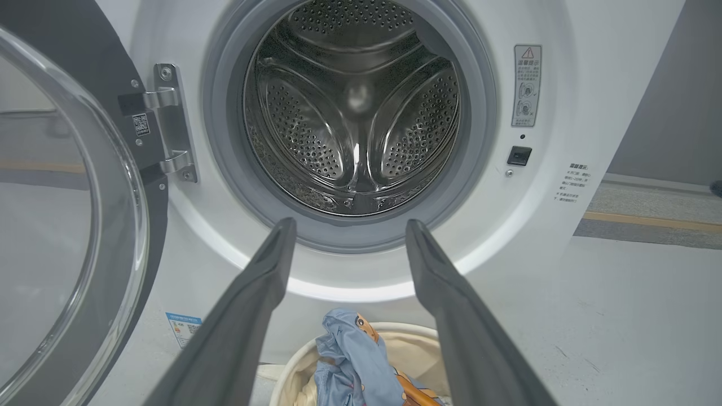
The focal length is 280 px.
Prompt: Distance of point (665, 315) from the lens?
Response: 746 mm.

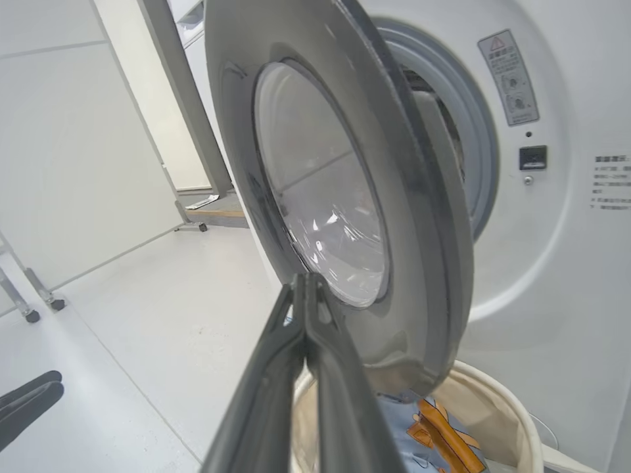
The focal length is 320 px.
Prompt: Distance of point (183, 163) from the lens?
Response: 2336 mm.

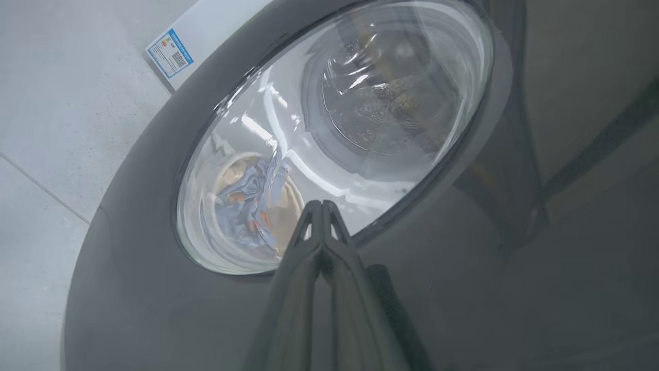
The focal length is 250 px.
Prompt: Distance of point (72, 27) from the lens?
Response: 511 mm.

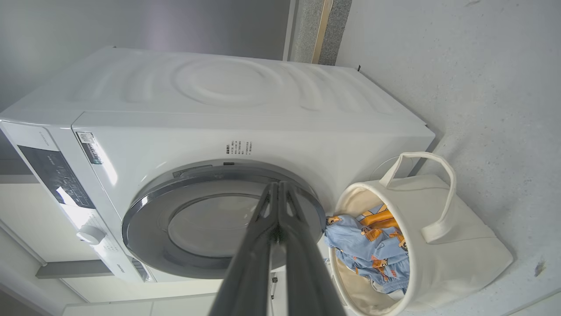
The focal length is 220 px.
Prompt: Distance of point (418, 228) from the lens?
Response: 336 mm.

